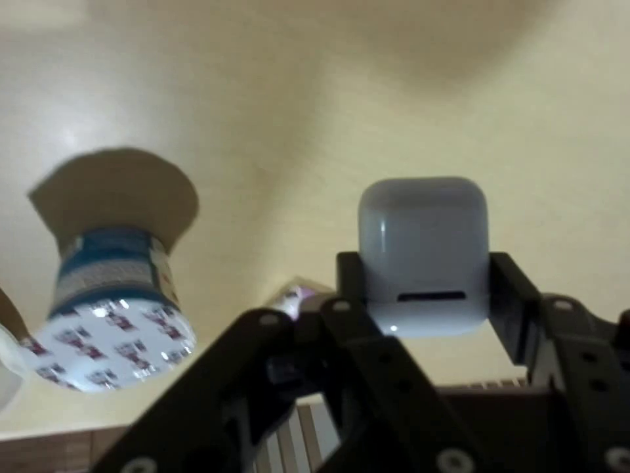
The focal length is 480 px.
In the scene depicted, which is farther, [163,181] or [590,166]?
[590,166]

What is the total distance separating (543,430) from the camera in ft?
0.28

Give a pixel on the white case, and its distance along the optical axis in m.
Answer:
(423, 242), 0.153 m

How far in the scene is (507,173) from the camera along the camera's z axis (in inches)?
17.56

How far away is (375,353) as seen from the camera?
0.320ft

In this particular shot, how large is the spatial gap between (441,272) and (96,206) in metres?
0.27

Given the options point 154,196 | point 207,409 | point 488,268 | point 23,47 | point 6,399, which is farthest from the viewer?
point 6,399

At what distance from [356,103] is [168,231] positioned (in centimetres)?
17.1

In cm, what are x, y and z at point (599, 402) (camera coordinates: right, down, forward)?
(4.9, 2.9, 8.1)

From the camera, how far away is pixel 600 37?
1.191ft

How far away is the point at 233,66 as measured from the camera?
0.29 metres

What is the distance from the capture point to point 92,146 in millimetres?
306

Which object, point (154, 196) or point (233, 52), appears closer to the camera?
point (233, 52)

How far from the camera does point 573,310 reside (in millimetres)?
121

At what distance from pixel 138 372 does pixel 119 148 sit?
6.14 inches

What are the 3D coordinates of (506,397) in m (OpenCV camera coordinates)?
(0.038, 0.032, 0.093)

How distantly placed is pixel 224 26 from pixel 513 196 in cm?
32.8

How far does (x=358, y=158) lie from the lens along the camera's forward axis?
1.239ft
